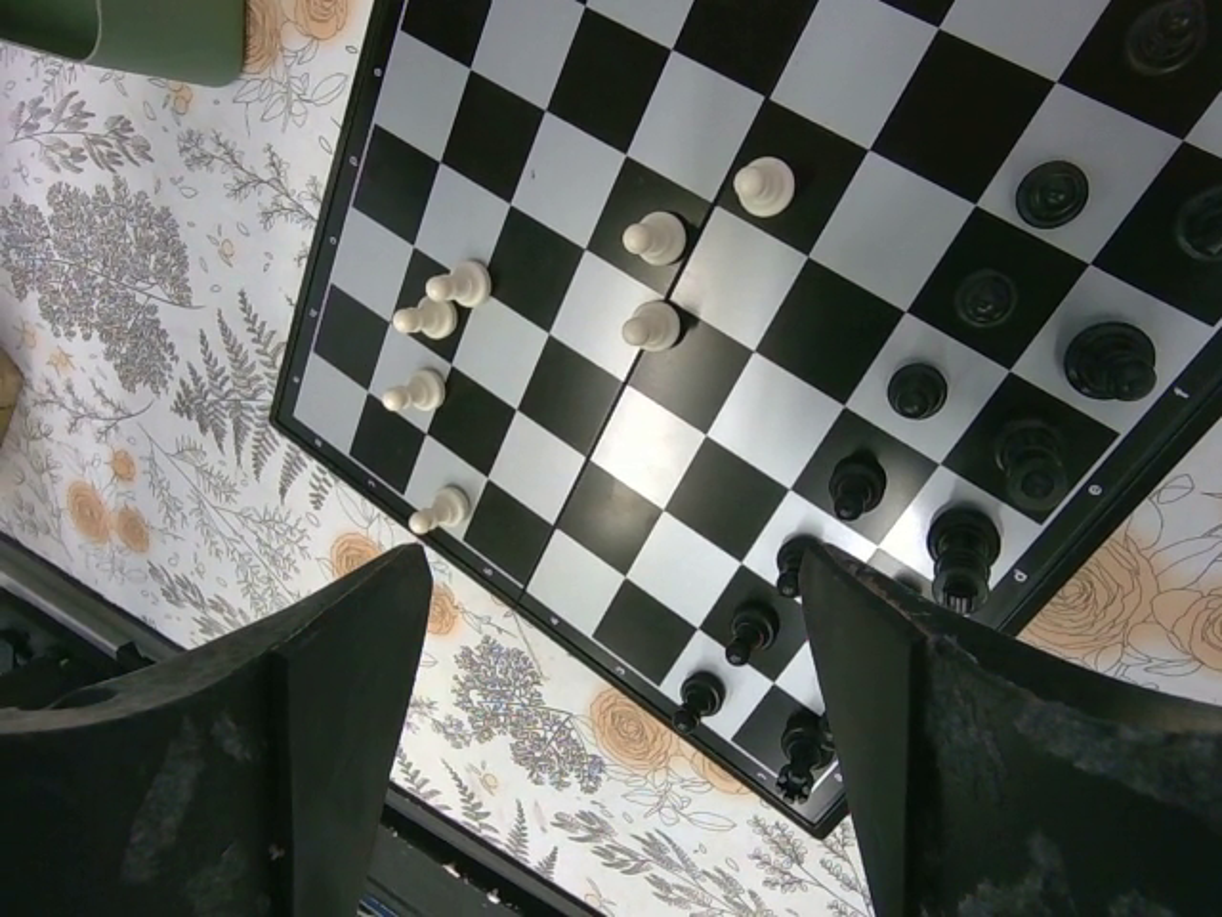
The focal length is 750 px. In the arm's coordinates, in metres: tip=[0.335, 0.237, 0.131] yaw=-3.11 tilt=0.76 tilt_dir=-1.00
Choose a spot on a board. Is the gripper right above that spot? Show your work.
Board: at (764, 411)
Spot straight below the gripper: (754, 458)
Offset right in the image ≈ 0.004 m
Offset up in the image ≈ 0.016 m
Image right, in the arm's axes = (cos(yaw), sin(yaw)) = (cos(-3.11), sin(-3.11)) = (-1.000, -0.032)
Image up, in the arm's axes = (-sin(yaw), cos(yaw)) = (0.032, -1.000)
Move = offset right × image right + offset up × image up = 0.004 × (-1.000, -0.032) + 0.016 × (0.032, -1.000) = (-0.003, -0.016) m
Goal = tip + move = (0.335, 0.237) + (-0.003, -0.016) = (0.332, 0.221) m
Distance to move = √((-0.003)² + (-0.016)²) = 0.016 m
Lined up (within 0.02 m)? 0.016 < 0.02, so yes
